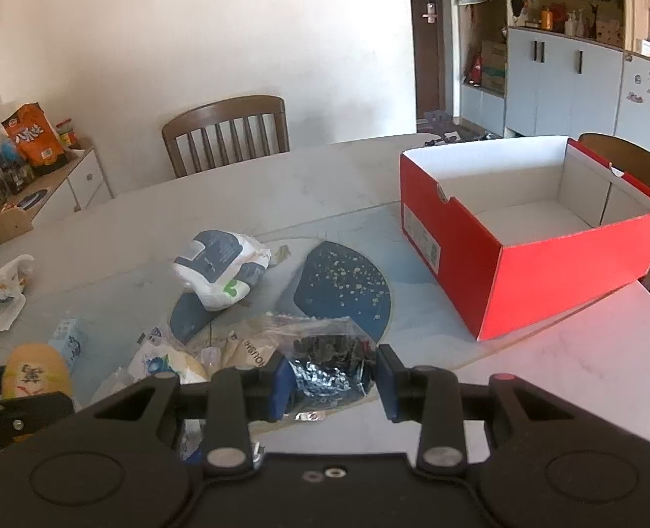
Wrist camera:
How far back from the lens is the spot at (x=135, y=13), in cm? Return JSON. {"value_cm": 92.3}
Could you check which is nearer to the camera, the spot at (x=475, y=40) or the spot at (x=112, y=11)? Return JSON. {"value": "spot at (x=112, y=11)"}
The spot at (x=289, y=215) is how far from the camera, in cm? Return JSON. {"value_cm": 53.7}
